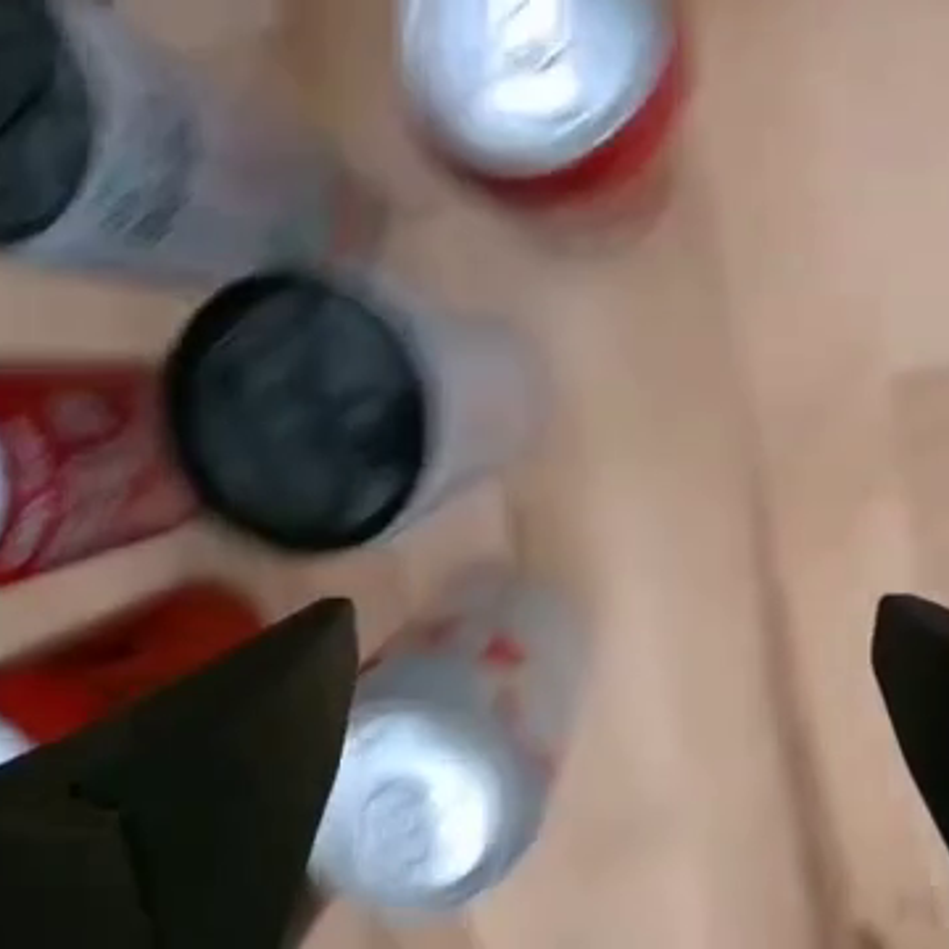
In pixel coordinates, is x of the black-topped can near (354, 404) minus x of the silver-topped can near (541, 77) positive or negative?
negative
A person stands across from the camera looking straight at it. To that person, is the black-topped can near (354, 404) on the left or right side of the silver-topped can near (541, 77)?
right
